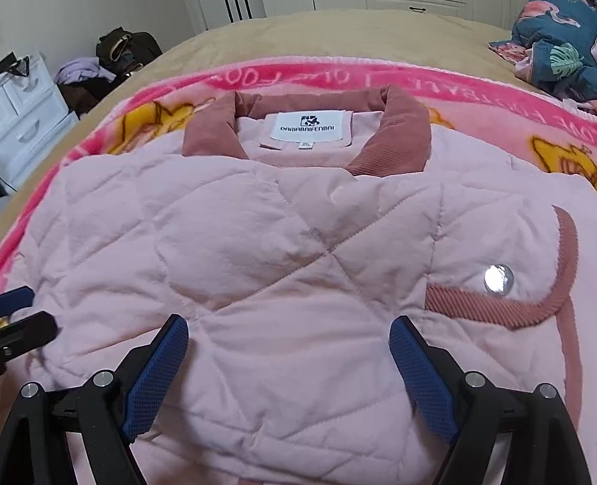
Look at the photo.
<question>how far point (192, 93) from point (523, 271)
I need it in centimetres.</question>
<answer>~47.2 cm.</answer>
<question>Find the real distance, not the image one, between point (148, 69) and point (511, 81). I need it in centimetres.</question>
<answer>~104.7 cm.</answer>
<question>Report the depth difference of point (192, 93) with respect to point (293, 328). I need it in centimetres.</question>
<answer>~28.7 cm.</answer>
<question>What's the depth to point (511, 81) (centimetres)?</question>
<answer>~40.6 cm.</answer>
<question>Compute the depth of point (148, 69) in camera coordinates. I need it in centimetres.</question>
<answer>~75.7 cm.</answer>
